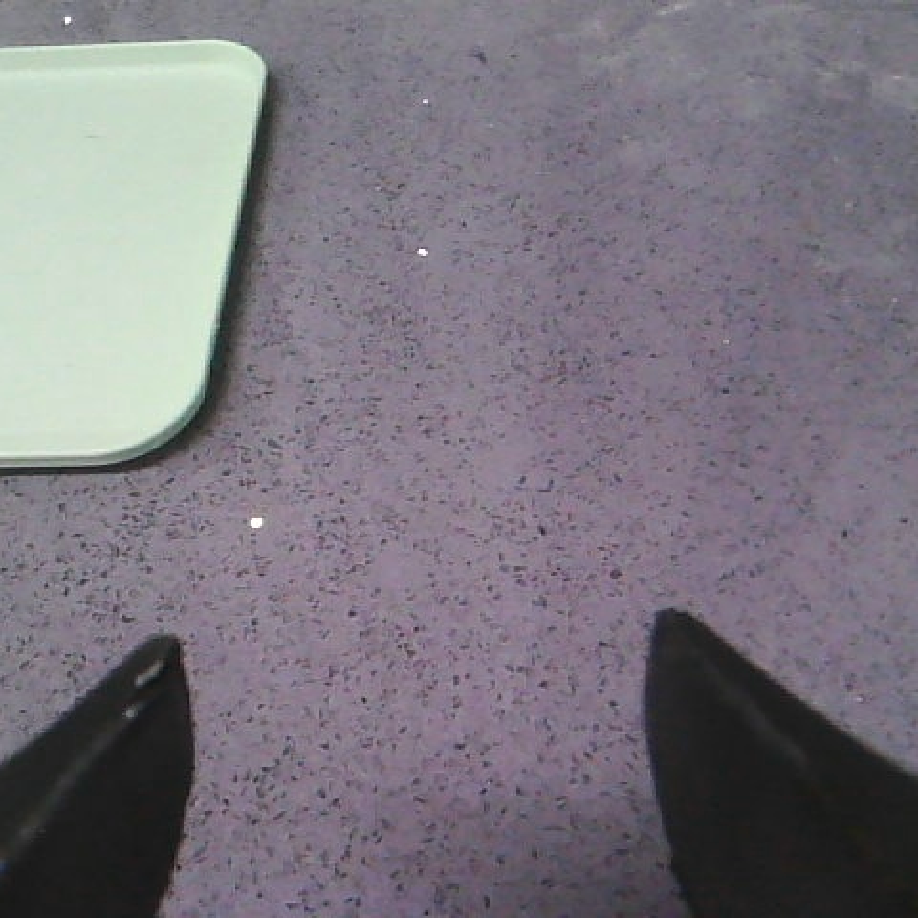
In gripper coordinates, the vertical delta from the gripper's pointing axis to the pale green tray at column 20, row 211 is 0.017 m up.
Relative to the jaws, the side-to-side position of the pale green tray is 0.177 m left.
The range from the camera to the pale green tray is 0.419 m.
